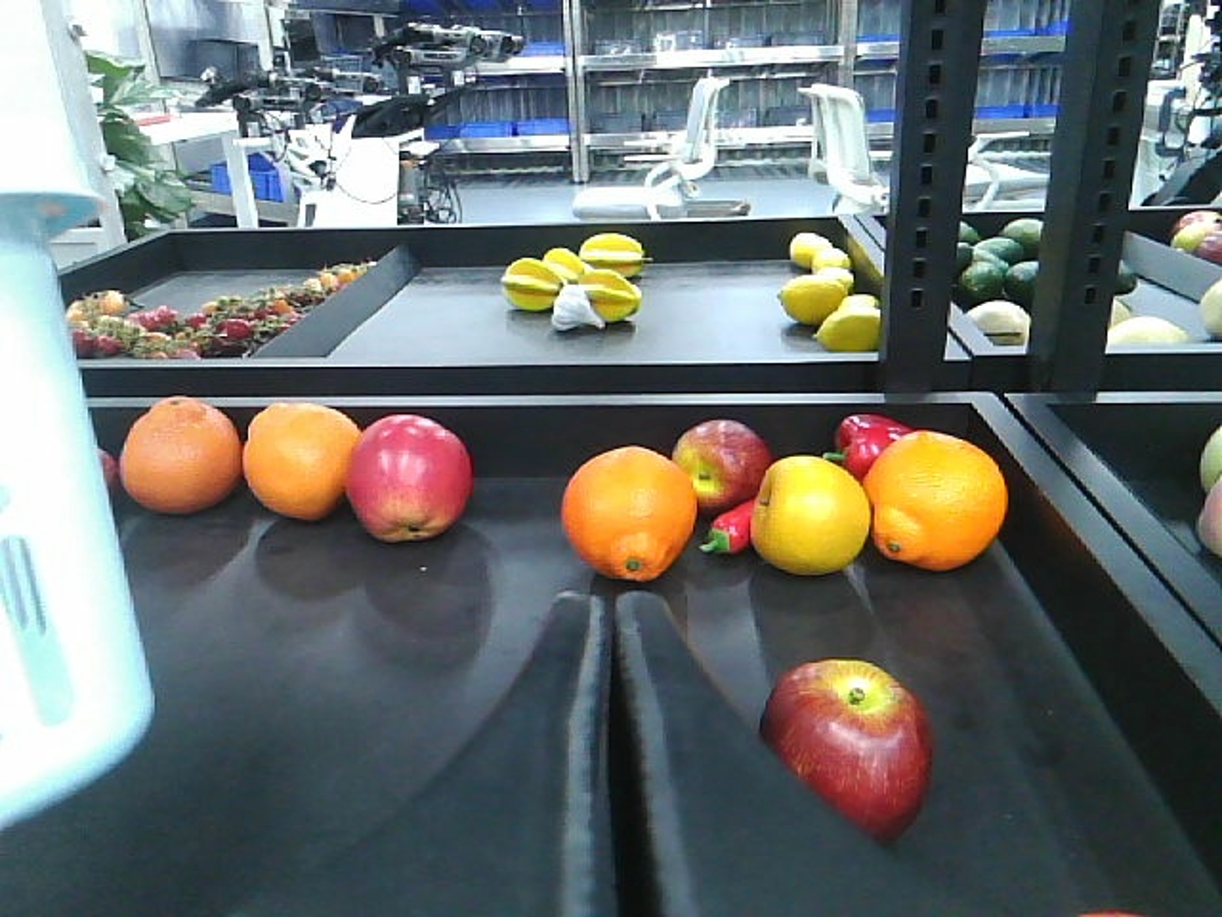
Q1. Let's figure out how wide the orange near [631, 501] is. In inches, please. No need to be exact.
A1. 4 inches

